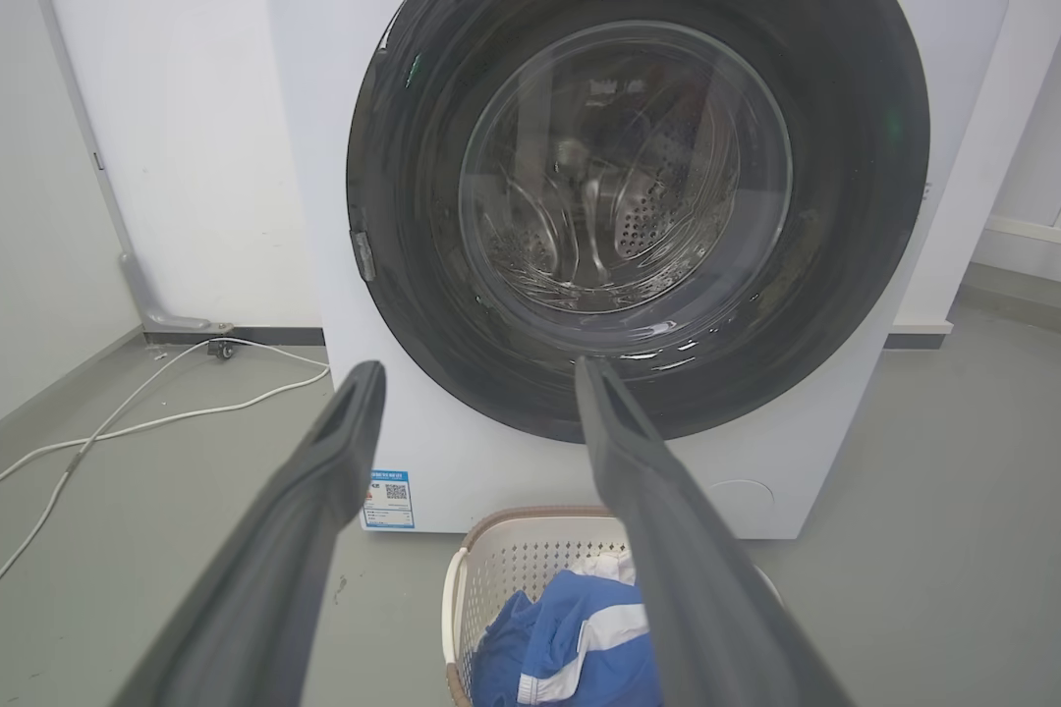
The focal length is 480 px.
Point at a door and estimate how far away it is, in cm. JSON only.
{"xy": [861, 195], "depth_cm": 40.1}
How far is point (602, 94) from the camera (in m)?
0.43
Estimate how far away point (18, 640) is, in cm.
56.6
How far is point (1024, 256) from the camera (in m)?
1.32
